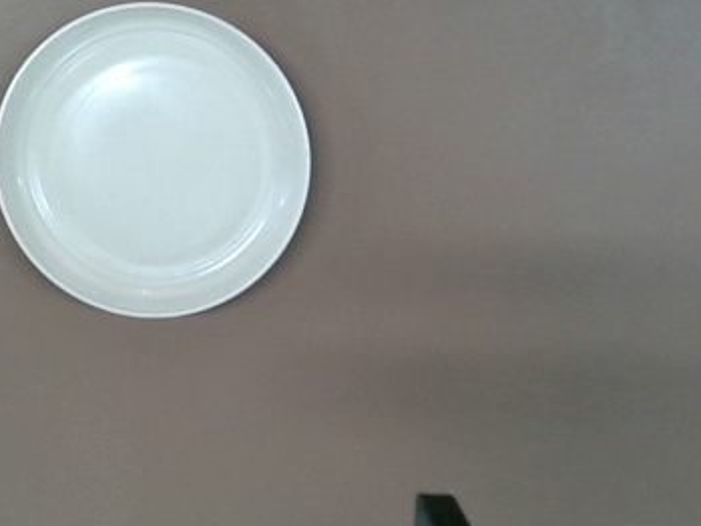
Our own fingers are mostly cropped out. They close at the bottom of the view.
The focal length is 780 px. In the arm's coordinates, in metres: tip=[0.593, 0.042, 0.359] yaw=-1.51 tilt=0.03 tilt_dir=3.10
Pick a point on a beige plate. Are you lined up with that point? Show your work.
Beige plate: pixel (151, 161)
Going straight down, the gripper lands at: (224, 238)
Gap right in the picture ≈ -0.046 m
Gap up in the picture ≈ 0.051 m
Picture right, in the arm's axes = (cos(yaw), sin(yaw)) = (cos(-1.51), sin(-1.51)) = (0.061, -0.998)
Picture up, in the arm's axes = (-sin(yaw), cos(yaw)) = (0.998, 0.061)
Move = gap right × picture right + gap up × picture up = -0.046 × (0.061, -0.998) + 0.051 × (0.998, 0.061) = (0.048, 0.049) m
Target = tip + move = (0.593, 0.042) + (0.048, 0.049) = (0.641, 0.091) m
Distance to move = √(0.048² + 0.049²) = 0.069 m
Lined up (within 0.02 m)? 0.069 ≥ 0.02, so no
